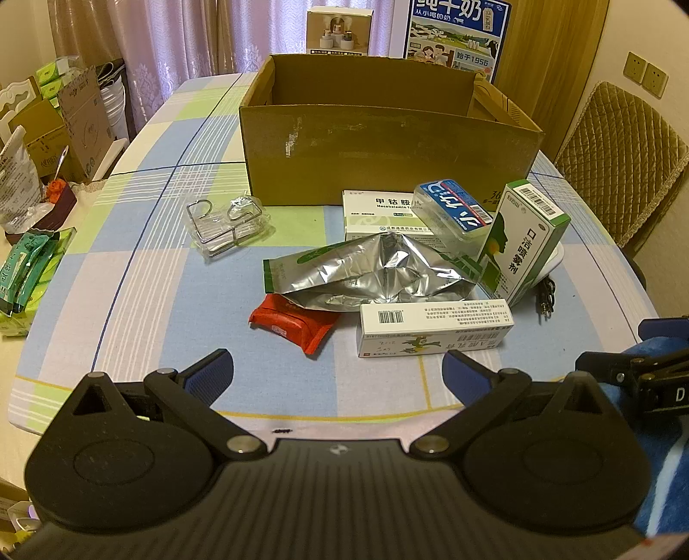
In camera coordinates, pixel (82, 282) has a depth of 27 centimeters.
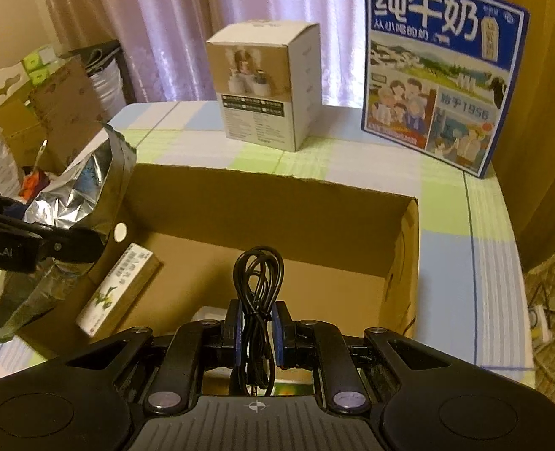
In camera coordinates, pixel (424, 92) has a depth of 39 centimeters.
